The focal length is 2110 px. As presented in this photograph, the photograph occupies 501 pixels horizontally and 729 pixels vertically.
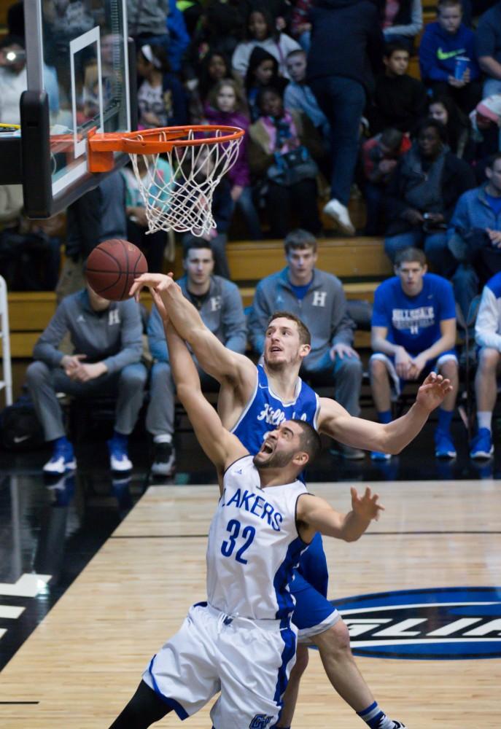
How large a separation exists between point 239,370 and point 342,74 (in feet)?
33.0

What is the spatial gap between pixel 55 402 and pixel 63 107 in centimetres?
652

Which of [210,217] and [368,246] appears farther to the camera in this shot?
[368,246]

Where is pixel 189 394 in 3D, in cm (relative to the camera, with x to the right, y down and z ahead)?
(-21, 10, 725)

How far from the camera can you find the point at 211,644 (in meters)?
6.68

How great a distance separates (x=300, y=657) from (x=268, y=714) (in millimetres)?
1046

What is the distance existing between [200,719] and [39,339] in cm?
696

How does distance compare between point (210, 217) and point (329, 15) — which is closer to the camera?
point (210, 217)

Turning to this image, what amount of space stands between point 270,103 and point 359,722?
1045 cm

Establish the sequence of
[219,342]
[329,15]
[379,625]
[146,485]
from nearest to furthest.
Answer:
1. [219,342]
2. [379,625]
3. [146,485]
4. [329,15]

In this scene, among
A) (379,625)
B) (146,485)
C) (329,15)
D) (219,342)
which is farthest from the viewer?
(329,15)

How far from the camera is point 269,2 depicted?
19338 mm

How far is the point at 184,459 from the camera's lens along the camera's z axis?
15.5 metres

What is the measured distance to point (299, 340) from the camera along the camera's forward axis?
7.90 m

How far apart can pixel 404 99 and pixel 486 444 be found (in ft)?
15.4

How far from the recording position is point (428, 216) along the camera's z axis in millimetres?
16989

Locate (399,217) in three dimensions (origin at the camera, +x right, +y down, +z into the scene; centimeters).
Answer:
(122, -120, 1728)

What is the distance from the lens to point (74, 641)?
960cm

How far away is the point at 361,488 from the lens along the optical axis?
13.7 m

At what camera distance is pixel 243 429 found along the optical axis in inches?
312

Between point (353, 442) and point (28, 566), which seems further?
point (28, 566)

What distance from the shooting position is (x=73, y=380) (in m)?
14.9

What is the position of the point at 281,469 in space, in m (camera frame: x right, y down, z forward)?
(0.10, 0.35, 6.99)
